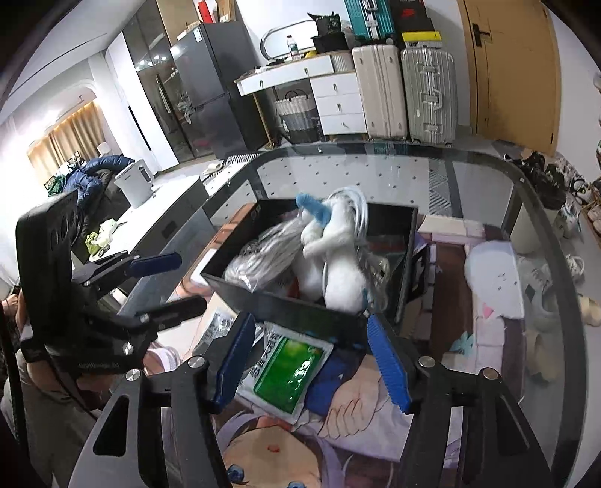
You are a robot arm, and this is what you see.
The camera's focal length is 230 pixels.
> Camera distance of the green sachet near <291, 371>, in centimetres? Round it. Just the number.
18
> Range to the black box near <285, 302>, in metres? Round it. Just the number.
0.16
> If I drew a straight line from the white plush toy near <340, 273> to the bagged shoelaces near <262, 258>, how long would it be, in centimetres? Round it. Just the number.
7
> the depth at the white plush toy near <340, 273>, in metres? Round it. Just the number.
0.15
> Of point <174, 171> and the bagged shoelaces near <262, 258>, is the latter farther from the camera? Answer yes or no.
No.
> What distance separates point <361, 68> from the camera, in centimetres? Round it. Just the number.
106
